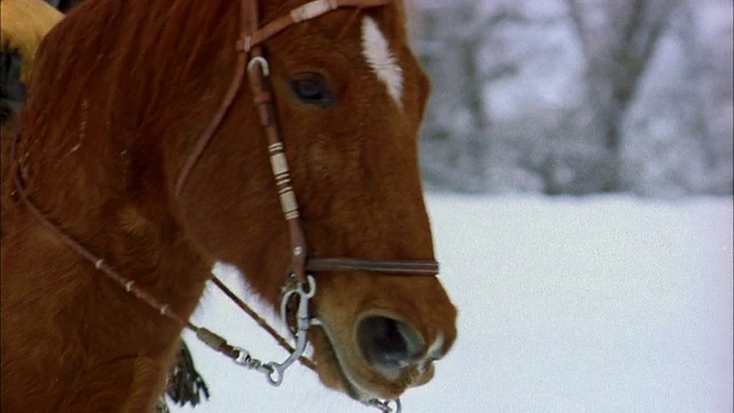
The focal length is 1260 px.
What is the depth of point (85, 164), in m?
1.749
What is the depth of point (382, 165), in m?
1.600
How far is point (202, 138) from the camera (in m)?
1.687
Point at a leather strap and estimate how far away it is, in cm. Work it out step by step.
Position in the image: (374, 266)
Edges: (306, 264), (437, 269)
Apparent size = √((437 - 306)² + (269 - 264)²) = 131 px
Physical size ≈ 16.5 cm
Depth = focal length × physical size / apparent size = 1260 × 16.5 / 131 = 158.7 cm
